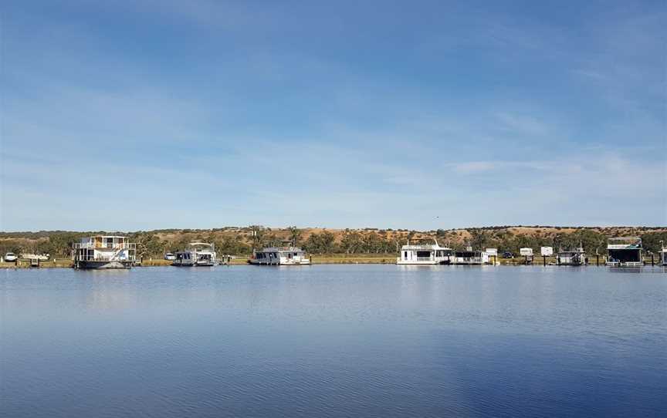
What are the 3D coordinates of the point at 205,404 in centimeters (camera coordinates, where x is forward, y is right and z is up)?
(1892, -383, -586)

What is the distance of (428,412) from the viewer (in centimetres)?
1798

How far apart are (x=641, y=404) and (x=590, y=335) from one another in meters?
12.4

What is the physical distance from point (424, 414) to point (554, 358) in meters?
9.84

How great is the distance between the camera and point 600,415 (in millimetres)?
17609

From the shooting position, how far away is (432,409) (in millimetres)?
18234

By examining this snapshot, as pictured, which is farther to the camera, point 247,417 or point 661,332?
point 661,332

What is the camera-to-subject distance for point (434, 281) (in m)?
75.9

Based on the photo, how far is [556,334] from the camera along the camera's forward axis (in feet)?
103

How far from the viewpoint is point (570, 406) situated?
18469 millimetres

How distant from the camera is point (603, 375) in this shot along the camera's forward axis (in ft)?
72.7

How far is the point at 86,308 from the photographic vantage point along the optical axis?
44.0 metres

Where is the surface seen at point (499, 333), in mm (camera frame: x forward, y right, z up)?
(31750, 8359, -6264)

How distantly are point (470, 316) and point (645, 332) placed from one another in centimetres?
1028

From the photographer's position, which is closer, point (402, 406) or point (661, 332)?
point (402, 406)

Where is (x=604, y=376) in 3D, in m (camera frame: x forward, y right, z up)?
(22.05, 9.44, -5.86)

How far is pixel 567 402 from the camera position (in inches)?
744

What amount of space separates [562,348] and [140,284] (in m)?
51.5

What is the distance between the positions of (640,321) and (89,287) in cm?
5139

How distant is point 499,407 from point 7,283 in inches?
2639
